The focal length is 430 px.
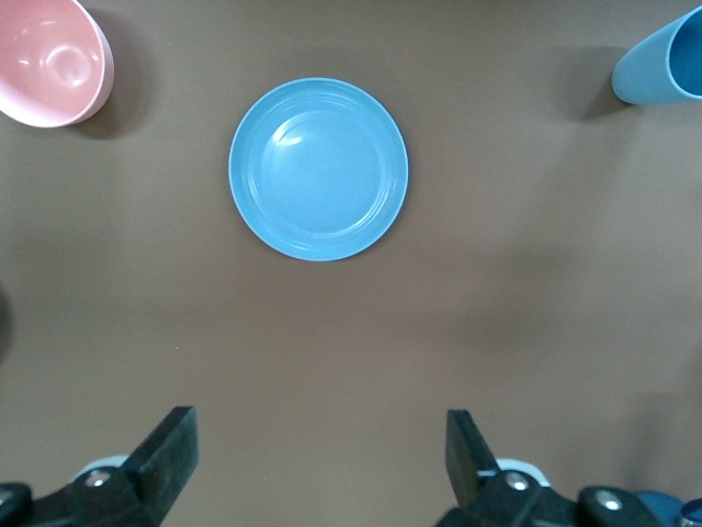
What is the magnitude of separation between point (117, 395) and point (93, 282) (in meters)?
0.15

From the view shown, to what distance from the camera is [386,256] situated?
51.5 centimetres

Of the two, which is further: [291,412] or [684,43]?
[291,412]

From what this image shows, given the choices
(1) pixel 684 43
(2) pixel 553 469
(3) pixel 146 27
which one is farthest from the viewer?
(2) pixel 553 469

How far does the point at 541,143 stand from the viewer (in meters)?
0.49

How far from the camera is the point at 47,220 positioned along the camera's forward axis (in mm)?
508

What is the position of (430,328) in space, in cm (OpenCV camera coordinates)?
(9.6, 8.0, 53.4)

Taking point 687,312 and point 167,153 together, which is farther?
point 687,312

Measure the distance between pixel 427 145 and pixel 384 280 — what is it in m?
0.17

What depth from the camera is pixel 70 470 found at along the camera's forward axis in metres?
0.58

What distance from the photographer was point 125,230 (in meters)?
0.51

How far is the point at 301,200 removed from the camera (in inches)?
19.56

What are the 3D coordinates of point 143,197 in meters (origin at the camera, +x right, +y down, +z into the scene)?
(-0.250, -0.081, 0.502)

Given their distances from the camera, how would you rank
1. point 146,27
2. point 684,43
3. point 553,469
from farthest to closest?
point 553,469
point 146,27
point 684,43

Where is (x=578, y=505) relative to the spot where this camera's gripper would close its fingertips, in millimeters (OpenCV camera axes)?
(64, -3, -65)

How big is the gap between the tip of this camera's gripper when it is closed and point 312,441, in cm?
44.6

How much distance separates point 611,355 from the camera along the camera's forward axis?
541 millimetres

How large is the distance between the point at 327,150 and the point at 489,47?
8.33 inches

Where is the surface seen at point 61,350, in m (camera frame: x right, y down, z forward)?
(-0.378, 0.111, 0.544)

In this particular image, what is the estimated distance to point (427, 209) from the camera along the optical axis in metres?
0.50

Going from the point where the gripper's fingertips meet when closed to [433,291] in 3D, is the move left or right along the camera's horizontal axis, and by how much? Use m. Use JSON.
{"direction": "right", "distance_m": 0.109}

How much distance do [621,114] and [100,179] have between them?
0.61 meters

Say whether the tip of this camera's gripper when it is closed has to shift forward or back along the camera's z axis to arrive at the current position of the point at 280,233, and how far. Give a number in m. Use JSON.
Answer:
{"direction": "forward", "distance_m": 0.338}

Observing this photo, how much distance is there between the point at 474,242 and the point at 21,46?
54.3cm

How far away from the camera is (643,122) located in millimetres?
480

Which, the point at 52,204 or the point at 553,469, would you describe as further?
the point at 553,469

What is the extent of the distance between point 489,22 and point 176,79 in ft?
1.16
